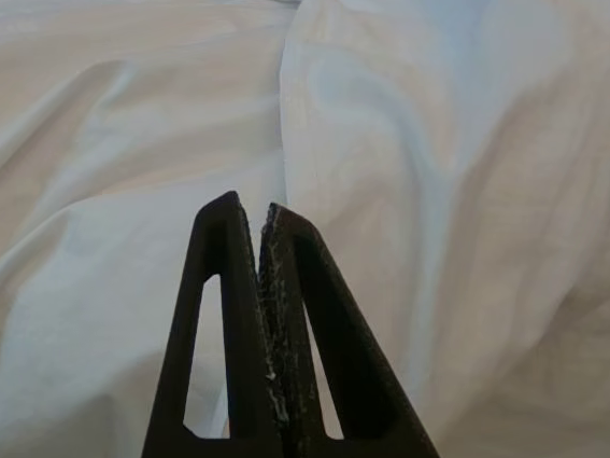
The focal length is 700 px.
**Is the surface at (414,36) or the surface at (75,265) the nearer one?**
I'd say the surface at (75,265).

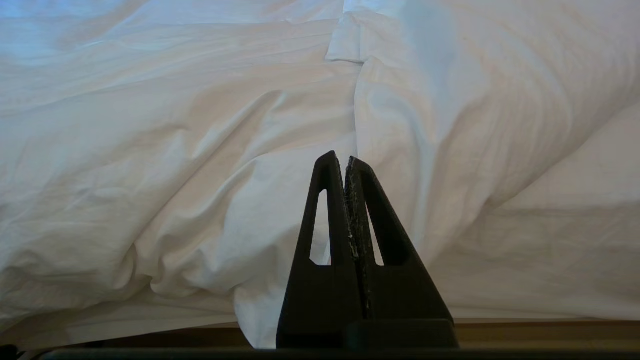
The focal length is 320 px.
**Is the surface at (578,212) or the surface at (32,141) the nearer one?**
I'd say the surface at (32,141).

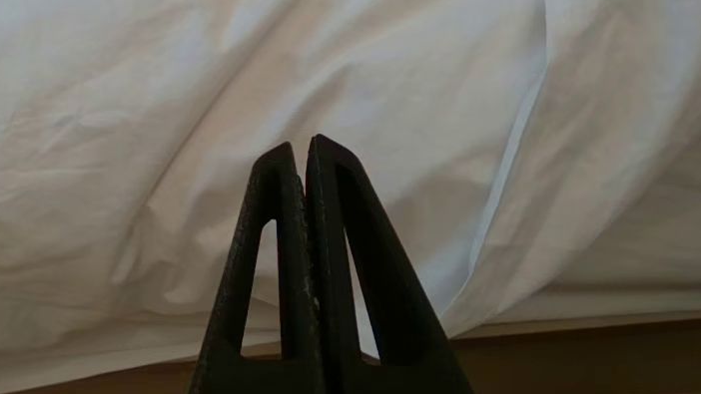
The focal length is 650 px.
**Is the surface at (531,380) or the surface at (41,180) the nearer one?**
I'd say the surface at (41,180).

